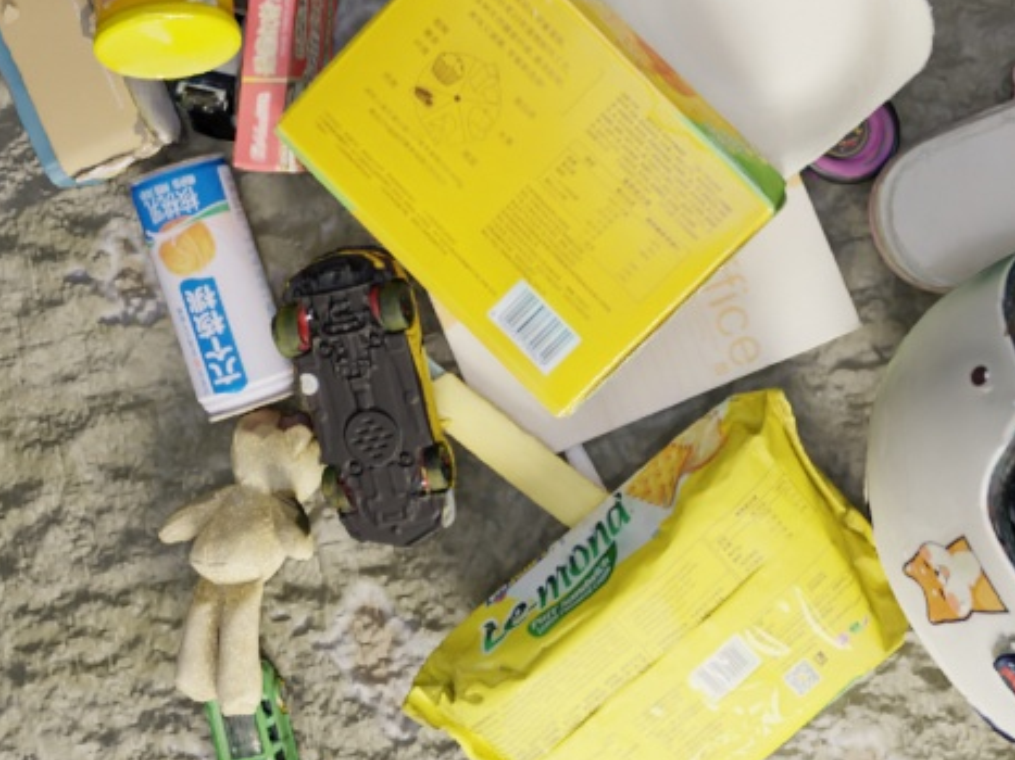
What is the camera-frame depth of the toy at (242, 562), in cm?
103.6
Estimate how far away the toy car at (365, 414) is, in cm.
101.6
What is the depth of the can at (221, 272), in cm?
105.3
